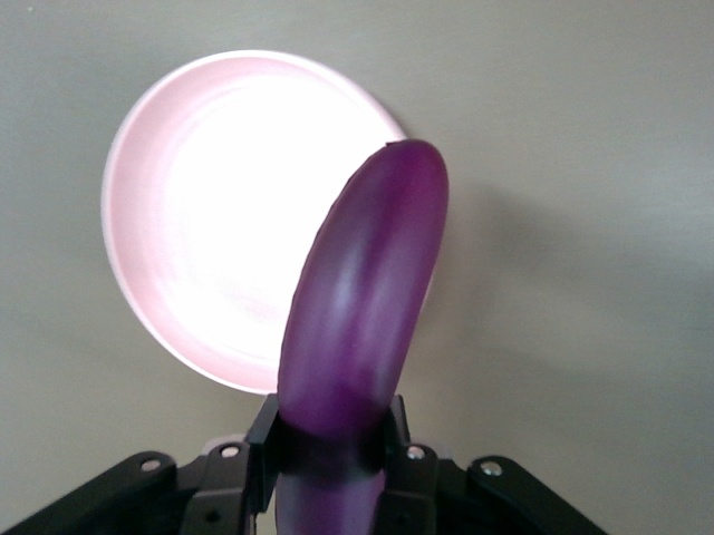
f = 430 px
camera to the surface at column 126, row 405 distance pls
33.3cm.
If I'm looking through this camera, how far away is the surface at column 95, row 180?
29.0cm.
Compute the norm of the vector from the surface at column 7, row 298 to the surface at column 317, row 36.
30.6cm.
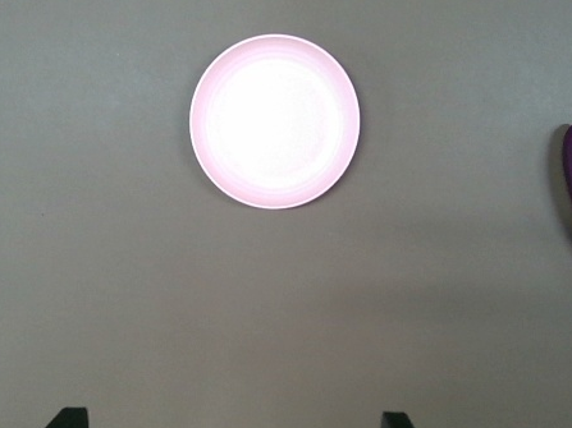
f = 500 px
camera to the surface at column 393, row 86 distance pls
60.4cm.
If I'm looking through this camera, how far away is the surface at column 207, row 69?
58.0cm.
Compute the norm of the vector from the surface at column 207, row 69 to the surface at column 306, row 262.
26.1cm.
